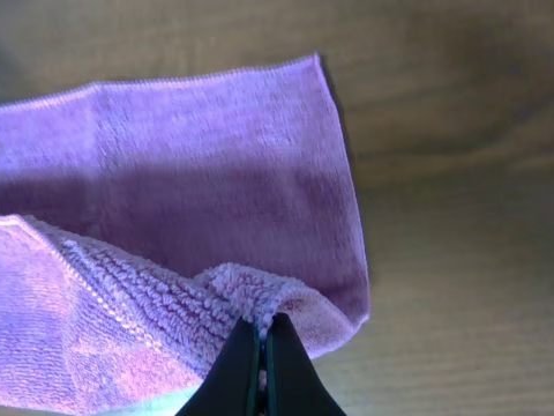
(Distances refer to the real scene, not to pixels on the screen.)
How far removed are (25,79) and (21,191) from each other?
7.8cm

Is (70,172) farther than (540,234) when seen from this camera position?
Yes

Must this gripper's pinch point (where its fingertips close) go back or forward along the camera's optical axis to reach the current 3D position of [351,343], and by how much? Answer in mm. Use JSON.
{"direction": "forward", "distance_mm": 101}

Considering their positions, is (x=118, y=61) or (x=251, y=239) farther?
(x=118, y=61)

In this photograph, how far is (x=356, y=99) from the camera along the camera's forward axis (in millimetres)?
218

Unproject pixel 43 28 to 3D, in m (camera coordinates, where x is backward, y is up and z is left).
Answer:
(-0.249, 0.124, 0.162)

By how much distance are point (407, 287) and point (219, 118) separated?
143 mm

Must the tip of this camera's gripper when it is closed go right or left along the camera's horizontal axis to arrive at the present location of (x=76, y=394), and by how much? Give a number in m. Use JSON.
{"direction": "left", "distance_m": 0.097}

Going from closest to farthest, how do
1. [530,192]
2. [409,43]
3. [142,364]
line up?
[142,364] → [530,192] → [409,43]

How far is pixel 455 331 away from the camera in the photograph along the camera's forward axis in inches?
7.57

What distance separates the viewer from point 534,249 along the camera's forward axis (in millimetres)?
195

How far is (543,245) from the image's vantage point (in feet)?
0.640

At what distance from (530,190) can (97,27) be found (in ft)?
0.921

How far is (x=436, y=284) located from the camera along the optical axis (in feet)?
0.646

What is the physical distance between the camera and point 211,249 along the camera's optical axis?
212mm

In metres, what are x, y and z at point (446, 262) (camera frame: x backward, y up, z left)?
(-0.198, -0.028, -0.088)

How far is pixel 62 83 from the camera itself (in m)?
0.240

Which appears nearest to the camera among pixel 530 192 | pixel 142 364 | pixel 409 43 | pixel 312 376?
pixel 312 376

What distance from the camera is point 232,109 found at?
0.224m

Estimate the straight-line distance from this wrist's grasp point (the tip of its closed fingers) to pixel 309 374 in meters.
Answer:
0.033

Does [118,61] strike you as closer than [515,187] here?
No

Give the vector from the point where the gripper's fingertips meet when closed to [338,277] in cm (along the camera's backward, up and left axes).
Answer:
(-10.7, -0.3, -3.7)

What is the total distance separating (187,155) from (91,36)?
0.111m

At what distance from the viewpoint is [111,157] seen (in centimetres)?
22.7

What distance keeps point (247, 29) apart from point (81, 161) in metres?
0.133

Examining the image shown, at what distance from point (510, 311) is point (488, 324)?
0.013 m

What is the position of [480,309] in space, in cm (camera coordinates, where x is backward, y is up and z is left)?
(-19.3, -5.1, -10.3)
